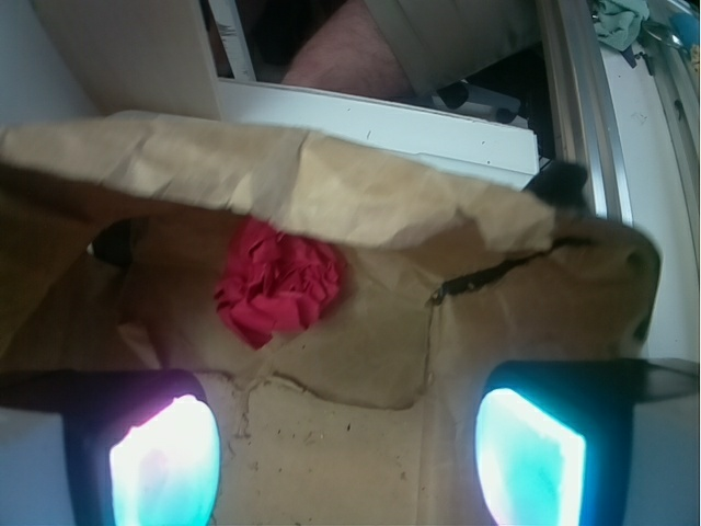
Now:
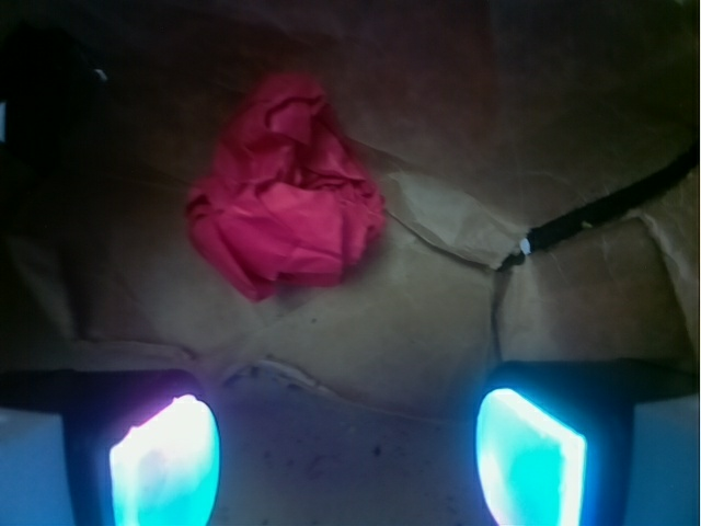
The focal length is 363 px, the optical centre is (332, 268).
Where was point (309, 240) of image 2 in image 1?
[282, 319]
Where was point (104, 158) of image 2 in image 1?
[161, 257]
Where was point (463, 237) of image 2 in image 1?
[403, 283]
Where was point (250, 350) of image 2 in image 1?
[264, 369]
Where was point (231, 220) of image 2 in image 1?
[238, 312]
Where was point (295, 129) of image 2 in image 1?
[267, 256]
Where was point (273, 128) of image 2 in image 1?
[255, 258]
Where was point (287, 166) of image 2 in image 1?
[267, 272]
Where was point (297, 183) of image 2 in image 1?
[276, 277]
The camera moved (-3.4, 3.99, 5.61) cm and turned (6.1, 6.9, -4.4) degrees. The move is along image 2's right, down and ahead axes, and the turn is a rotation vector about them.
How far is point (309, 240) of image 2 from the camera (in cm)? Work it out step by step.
Same point in image 1: (282, 319)
Lens distortion: small
Without the rotation = (282, 319) rotated by (-6.1, -6.9, 4.4) degrees = (229, 355)
Parallax in y = 355 - 240 = 115 px
Pixels from centre = 355 - 268 = 87 px
Depth = (focal length * move down - pixels from centre * move ahead) / parallax = (363 * 3.99 - 87 * 5.61) / 115 = (1448.37 - 488.07) / 115 = 960.3 / 115 = 8.4 cm
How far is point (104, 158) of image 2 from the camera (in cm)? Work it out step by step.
Same point in image 1: (161, 257)
Lens distortion: too large to triangulate
Estimated depth: about 10.8 cm
